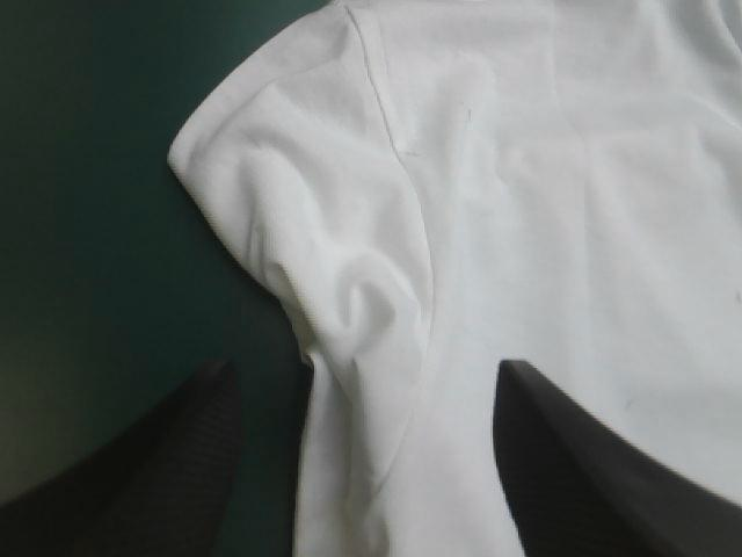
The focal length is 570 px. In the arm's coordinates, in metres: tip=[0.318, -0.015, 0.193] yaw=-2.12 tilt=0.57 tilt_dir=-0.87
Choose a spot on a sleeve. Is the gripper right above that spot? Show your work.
Sleeve: pixel (286, 161)
Spot straight below the gripper: (325, 382)
Offset right in the image ≈ -0.012 m
Offset up in the image ≈ 0.082 m
Image right, in the arm's axes = (cos(yaw), sin(yaw)) = (cos(-2.12), sin(-2.12)) = (-0.522, -0.853)
Image up, in the arm's axes = (-sin(yaw), cos(yaw)) = (0.853, -0.522)
Move = offset right × image right + offset up × image up = -0.012 × (-0.522, -0.853) + 0.082 × (0.853, -0.522) = (0.076, -0.033) m
Goal = tip + move = (0.318, -0.015) + (0.076, -0.033) = (0.394, -0.048) m
Length of the move = √(0.076² + (-0.033)²) = 0.083 m
Lined up (within 0.02 m)? 0.083 ≥ 0.02, so no
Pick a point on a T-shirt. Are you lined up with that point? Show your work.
T-shirt: pixel (462, 186)
Spot straight below the gripper: (325, 382)
Offset right in the image ≈ 0.060 m
Offset up in the image ≈ 0.077 m
Image right, in the arm's axes = (cos(yaw), sin(yaw)) = (cos(-2.12), sin(-2.12)) = (-0.522, -0.853)
Image up, in the arm's axes = (-sin(yaw), cos(yaw)) = (0.853, -0.522)
Move = offset right × image right + offset up × image up = 0.060 × (-0.522, -0.853) + 0.077 × (0.853, -0.522) = (0.034, -0.091) m
Goal = tip + move = (0.318, -0.015) + (0.034, -0.091) = (0.352, -0.106) m
Length of the move = √(0.034² + (-0.091)²) = 0.097 m
Lined up (within 0.02 m)? 0.097 ≥ 0.02, so no
